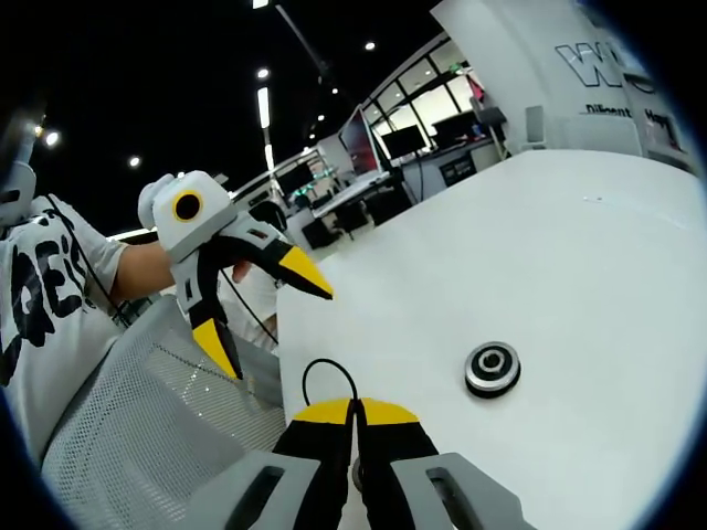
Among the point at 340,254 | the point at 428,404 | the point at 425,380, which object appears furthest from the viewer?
the point at 340,254

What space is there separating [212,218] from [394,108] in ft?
15.332

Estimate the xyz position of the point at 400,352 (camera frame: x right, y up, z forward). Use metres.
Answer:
(0.044, -0.068, 0.216)

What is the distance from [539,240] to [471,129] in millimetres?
2525

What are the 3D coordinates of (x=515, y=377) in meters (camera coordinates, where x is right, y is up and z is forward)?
(0.110, -0.065, 0.123)

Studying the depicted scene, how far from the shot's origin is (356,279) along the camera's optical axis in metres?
0.402

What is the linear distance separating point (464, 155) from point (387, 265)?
198.4 centimetres

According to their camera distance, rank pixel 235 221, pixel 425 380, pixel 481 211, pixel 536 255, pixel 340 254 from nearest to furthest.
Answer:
pixel 425 380 < pixel 235 221 < pixel 536 255 < pixel 481 211 < pixel 340 254

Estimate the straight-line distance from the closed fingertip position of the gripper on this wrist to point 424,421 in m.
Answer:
0.065

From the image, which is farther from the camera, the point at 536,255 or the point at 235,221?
the point at 536,255

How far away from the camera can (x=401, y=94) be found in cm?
308.4

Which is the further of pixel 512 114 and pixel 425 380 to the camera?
pixel 512 114

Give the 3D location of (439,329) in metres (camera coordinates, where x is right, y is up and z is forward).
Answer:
(0.083, -0.047, 0.217)

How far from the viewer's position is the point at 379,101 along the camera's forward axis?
3.610m

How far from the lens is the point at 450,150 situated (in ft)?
5.564

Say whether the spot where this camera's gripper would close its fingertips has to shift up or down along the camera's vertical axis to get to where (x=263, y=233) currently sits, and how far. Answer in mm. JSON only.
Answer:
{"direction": "up", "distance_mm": 104}

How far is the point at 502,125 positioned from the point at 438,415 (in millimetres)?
2617

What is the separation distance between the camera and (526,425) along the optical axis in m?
0.099

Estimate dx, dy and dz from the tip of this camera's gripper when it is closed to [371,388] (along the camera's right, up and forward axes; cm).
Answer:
(1.1, -3.4, 7.0)

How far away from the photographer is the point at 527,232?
0.879 ft

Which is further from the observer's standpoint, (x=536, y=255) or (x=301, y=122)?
(x=301, y=122)

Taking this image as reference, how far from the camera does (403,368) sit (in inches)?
7.80

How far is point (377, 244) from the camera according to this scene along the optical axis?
0.506 m

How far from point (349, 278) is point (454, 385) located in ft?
0.950

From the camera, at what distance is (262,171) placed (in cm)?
471.0

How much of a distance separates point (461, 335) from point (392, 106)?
15.596ft

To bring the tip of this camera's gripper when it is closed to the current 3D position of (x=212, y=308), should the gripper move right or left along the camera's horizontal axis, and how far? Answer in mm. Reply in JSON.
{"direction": "left", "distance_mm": 113}
